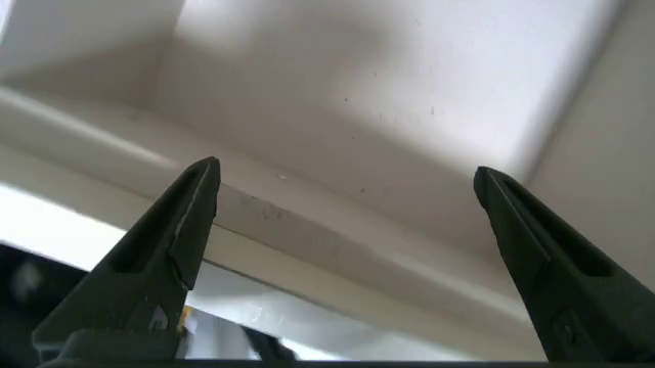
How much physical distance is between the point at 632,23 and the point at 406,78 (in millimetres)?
181

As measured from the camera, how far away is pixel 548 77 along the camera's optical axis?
0.29 m

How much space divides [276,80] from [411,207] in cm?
16.1

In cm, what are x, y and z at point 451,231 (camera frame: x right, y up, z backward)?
(11.5, -4.5, -30.5)

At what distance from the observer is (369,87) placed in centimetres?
28.2

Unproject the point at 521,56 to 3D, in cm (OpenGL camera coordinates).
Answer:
(17.2, 11.1, -29.2)

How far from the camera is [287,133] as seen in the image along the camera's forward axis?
27.8 centimetres

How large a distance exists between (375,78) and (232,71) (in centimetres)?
11.7

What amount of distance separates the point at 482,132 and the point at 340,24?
157 mm

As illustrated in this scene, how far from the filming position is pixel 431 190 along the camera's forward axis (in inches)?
11.91

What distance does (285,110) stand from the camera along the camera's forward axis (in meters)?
0.28

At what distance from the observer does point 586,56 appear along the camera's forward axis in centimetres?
28.4

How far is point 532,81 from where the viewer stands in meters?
0.29

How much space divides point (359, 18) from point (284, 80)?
0.08 m

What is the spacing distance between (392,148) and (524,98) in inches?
5.07

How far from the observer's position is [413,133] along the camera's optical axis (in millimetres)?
293

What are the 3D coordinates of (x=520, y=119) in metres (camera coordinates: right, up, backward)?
(0.176, 0.058, -0.301)

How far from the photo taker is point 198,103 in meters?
0.26
